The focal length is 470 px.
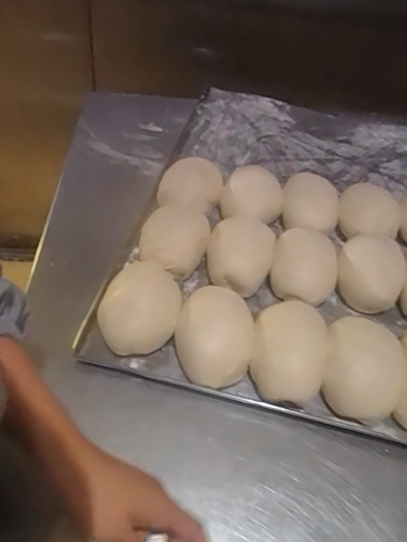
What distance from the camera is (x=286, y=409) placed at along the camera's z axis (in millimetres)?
503

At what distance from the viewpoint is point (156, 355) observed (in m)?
0.554

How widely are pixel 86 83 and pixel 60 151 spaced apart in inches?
8.75

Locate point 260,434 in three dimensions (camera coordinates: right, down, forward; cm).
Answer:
(6.0, 17.4, 49.9)

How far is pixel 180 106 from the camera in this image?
3.189 feet

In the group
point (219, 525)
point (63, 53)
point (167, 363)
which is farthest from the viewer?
point (63, 53)

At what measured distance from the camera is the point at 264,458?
0.478 meters

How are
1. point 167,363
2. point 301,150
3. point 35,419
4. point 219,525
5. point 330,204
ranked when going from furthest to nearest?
point 301,150, point 330,204, point 167,363, point 219,525, point 35,419

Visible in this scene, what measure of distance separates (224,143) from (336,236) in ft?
0.964

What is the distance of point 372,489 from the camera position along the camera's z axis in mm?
469

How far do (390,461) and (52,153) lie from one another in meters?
1.321

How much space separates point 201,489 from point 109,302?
224mm

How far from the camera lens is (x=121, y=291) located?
1.794 feet

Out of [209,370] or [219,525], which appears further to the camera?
[209,370]

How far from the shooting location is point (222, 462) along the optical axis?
0.469 meters

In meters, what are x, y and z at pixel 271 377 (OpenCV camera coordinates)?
(0.075, 0.118, 0.518)

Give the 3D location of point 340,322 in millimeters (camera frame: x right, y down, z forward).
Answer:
(167, 64, 578)

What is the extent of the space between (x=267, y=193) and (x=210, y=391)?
0.350 m

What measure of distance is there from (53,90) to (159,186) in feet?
2.874

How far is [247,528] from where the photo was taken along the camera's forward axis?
434mm

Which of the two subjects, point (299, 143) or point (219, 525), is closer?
point (219, 525)

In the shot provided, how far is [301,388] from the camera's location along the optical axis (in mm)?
511

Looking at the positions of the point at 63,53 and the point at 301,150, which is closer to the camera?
the point at 301,150
